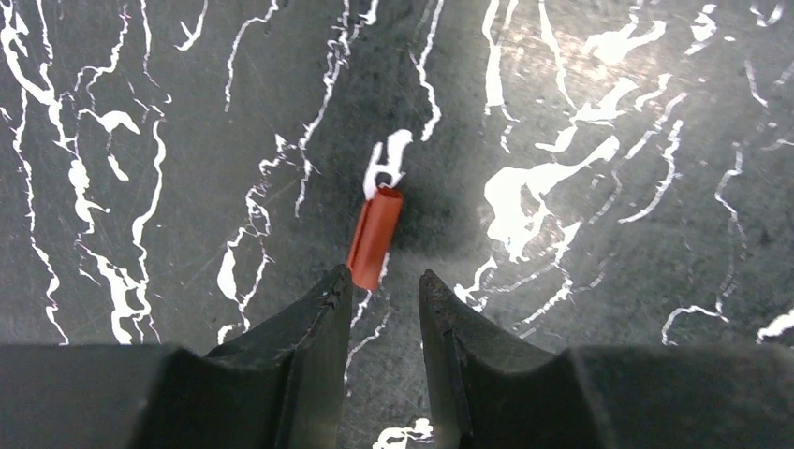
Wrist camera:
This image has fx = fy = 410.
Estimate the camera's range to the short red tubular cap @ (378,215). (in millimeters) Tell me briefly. The range from the camera to the short red tubular cap @ (378,215) is 155mm.
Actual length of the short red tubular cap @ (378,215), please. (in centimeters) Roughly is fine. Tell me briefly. Judging from the image, the short red tubular cap @ (378,215) is about 4cm long.
